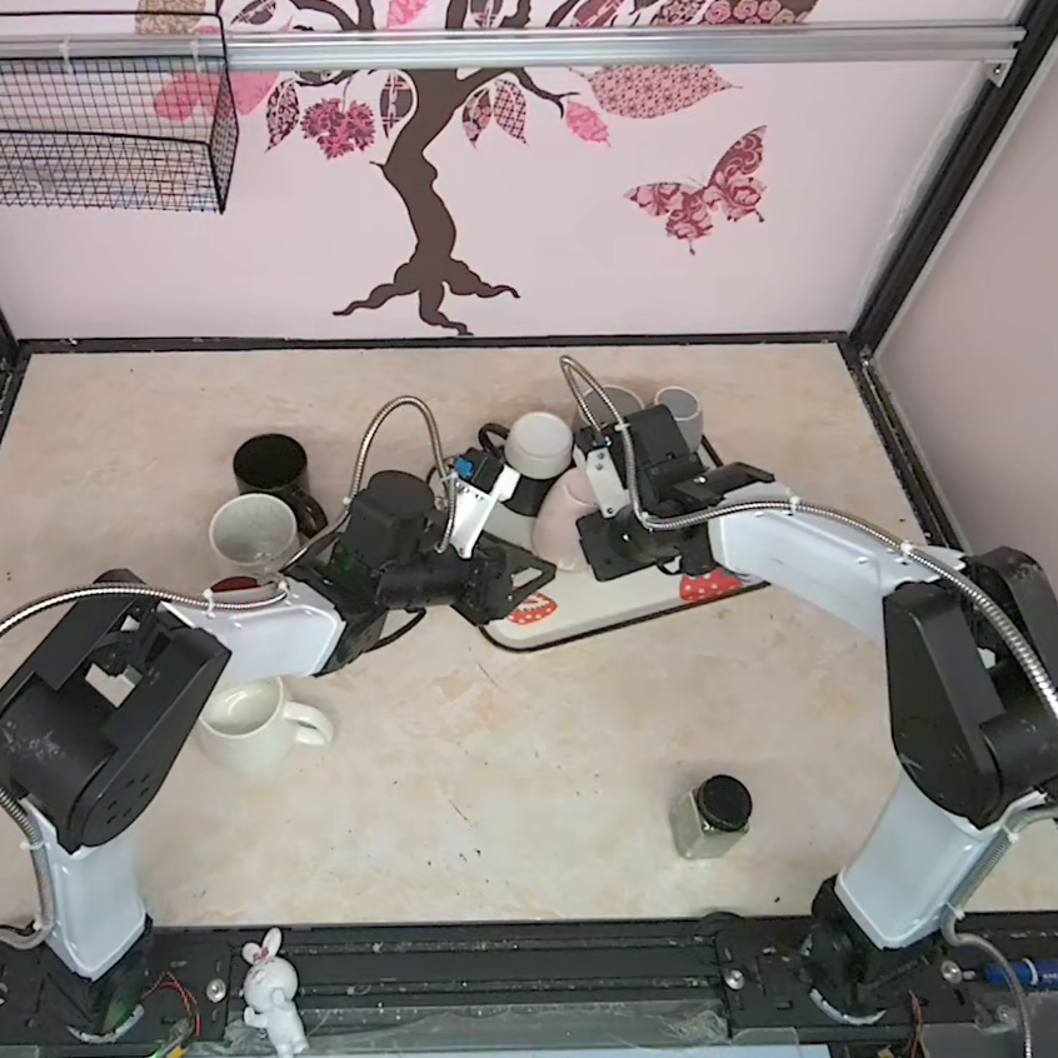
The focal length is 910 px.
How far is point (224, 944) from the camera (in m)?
0.771
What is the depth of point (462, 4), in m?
0.932
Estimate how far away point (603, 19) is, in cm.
94.9
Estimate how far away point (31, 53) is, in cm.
91.9
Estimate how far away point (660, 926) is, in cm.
79.1
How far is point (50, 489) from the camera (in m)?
1.079
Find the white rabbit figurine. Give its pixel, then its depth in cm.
(272, 977), 73.6 cm
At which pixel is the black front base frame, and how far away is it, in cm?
(1024, 1022), 73.0 cm
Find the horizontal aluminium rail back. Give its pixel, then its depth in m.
(402, 46), 0.945 m
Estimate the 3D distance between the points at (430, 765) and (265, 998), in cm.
24.2
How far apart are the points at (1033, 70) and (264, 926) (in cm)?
113.5
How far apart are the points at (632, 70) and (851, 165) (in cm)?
33.2
